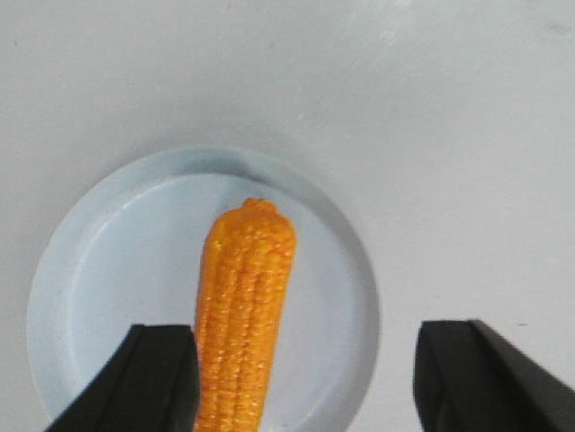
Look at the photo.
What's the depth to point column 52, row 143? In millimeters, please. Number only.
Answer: 310
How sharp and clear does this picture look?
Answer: It looks soft and slightly blurry, with little fine detail.
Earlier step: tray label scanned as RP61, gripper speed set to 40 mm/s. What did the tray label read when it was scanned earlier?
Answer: RP61
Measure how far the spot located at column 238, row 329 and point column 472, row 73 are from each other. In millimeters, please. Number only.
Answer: 187
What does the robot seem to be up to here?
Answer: Picking up or placing an orange item
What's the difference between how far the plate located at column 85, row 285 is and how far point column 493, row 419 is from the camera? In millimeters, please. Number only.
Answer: 219
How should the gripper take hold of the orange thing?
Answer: Gently, across its narrow sides
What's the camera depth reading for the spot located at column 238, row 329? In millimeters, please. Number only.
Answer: 269
